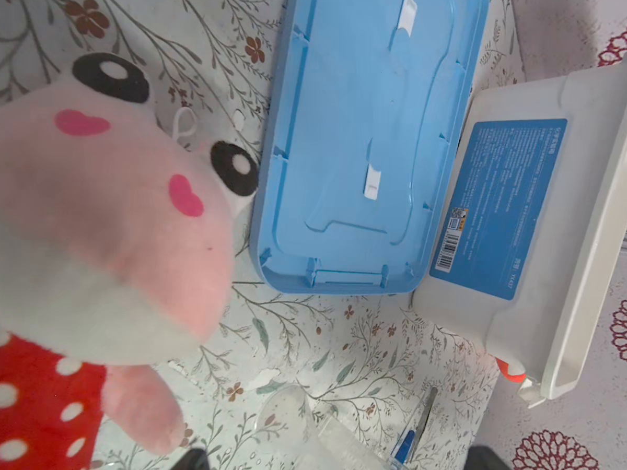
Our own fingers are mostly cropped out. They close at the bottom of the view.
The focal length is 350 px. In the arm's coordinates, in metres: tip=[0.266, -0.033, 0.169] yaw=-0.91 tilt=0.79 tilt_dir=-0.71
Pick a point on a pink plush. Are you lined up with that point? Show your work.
Pink plush: pixel (78, 220)
Going straight down, the gripper lands at: (193, 340)
Offset right in the picture ~ -0.033 m
Offset up in the picture ~ 0.056 m
Picture right, in the arm's axes = (cos(yaw), sin(yaw)) = (cos(-0.91), sin(-0.91)) = (0.614, -0.790)
Picture up, in the arm's axes = (-sin(yaw), cos(yaw)) = (0.790, 0.614)
Move = offset right * picture right + offset up * picture up = -0.033 * (0.614, -0.790) + 0.056 * (0.790, 0.614) = (0.024, 0.060) m
Target = tip + move = (0.266, -0.033) + (0.024, 0.060) = (0.290, 0.027) m
Length of the move = sqrt(0.024**2 + 0.060**2) = 0.065 m
Lined up (within 0.02 m)? 0.065 >= 0.02, so no
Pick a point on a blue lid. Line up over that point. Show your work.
Blue lid: pixel (381, 35)
Going straight down, the gripper lands at: (193, 340)
Offset right in the picture ~ 0.210 m
Offset up in the picture ~ 0.157 m
Picture right, in the arm's axes = (cos(yaw), sin(yaw)) = (cos(-0.91), sin(-0.91)) = (0.614, -0.790)
Picture up, in the arm's axes = (-sin(yaw), cos(yaw)) = (0.790, 0.614)
Move = offset right * picture right + offset up * picture up = 0.210 * (0.614, -0.790) + 0.157 * (0.790, 0.614) = (0.253, -0.070) m
Target = tip + move = (0.266, -0.033) + (0.253, -0.070) = (0.519, -0.103) m
Length of the move = sqrt(0.253**2 + (-0.070)**2) = 0.263 m
Lined up to begin with (within 0.02 m)? 0.263 >= 0.02, so no
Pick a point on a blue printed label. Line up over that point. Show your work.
Blue printed label: pixel (510, 157)
Going straight down, the gripper lands at: (193, 340)
Offset right in the picture ~ 0.363 m
Offset up in the picture ~ 0.064 m
Picture right, in the arm's axes = (cos(yaw), sin(yaw)) = (cos(-0.91), sin(-0.91)) = (0.614, -0.790)
Picture up, in the arm's axes = (-sin(yaw), cos(yaw)) = (0.790, 0.614)
Move = offset right * picture right + offset up * picture up = 0.363 * (0.614, -0.790) + 0.064 * (0.790, 0.614) = (0.273, -0.247) m
Target = tip + move = (0.266, -0.033) + (0.273, -0.247) = (0.539, -0.280) m
Length of the move = sqrt(0.273**2 + (-0.247)**2) = 0.368 m
Lined up to begin with (within 0.02 m)? 0.368 >= 0.02, so no
